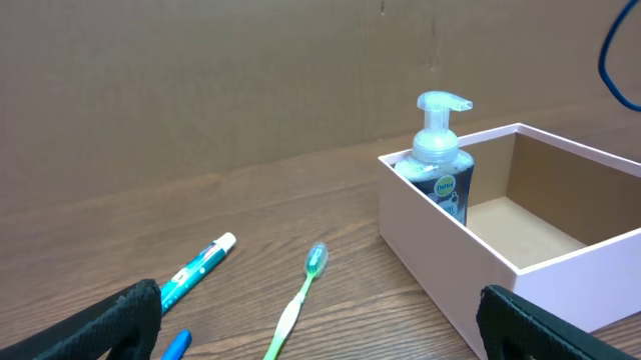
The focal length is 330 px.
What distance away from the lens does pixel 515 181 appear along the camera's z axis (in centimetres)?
40.6

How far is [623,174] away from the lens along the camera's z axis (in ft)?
0.936

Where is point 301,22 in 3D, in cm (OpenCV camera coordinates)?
(-3.2, -25.5, 52.1)

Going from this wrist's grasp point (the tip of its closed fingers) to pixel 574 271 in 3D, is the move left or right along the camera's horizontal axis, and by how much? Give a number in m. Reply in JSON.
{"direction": "right", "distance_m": 0.156}

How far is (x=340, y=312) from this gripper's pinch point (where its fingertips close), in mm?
222

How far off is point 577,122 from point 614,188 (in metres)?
0.398

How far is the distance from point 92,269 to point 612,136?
800mm

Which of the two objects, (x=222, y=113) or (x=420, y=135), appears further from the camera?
(x=222, y=113)

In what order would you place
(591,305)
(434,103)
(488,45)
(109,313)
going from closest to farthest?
(109,313) → (591,305) → (434,103) → (488,45)

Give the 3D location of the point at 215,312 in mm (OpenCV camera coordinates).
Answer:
(-103, 128, 314)

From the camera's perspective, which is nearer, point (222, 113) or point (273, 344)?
point (273, 344)

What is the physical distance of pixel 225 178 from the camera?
573mm

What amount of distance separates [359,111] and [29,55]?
511mm

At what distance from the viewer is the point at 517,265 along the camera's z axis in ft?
1.058

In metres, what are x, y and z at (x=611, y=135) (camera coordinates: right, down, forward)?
(0.489, -0.077, 0.543)

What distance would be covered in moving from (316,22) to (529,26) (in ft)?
1.371

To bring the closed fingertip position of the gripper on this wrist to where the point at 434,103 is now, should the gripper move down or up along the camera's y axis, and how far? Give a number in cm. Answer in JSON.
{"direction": "up", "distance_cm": 10.3}

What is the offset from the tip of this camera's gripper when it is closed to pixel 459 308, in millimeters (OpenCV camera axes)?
(110, 68, 162)

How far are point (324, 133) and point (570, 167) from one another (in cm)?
38.9

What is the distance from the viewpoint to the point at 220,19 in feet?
1.614

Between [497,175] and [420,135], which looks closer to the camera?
[420,135]

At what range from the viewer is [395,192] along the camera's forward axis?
0.321 meters

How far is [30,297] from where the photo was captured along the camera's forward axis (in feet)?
1.183

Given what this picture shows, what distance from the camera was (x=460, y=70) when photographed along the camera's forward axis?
0.625 metres

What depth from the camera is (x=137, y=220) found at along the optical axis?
1.576 feet

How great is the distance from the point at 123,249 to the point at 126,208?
0.121 meters

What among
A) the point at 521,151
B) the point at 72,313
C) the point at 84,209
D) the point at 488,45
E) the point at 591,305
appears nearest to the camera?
the point at 591,305
